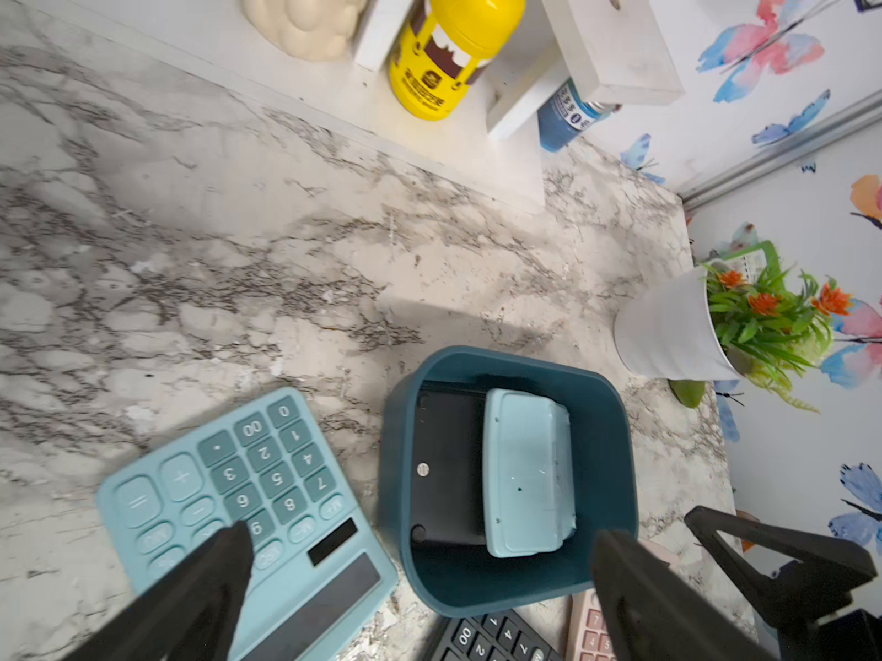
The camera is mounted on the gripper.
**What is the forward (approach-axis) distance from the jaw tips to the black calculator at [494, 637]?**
Roughly 9.9 centimetres ahead of the tips.

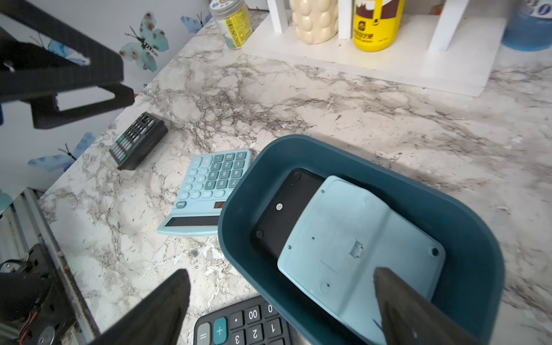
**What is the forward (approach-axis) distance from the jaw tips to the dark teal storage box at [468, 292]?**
Roughly 4.2 centimetres ahead of the tips.

